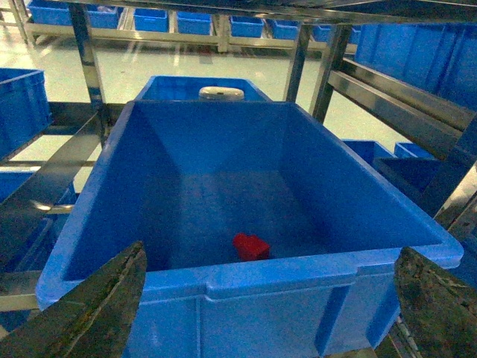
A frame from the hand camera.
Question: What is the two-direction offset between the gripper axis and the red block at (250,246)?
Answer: 0.003 m left / 0.246 m down

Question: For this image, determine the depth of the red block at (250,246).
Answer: Approx. 0.464 m

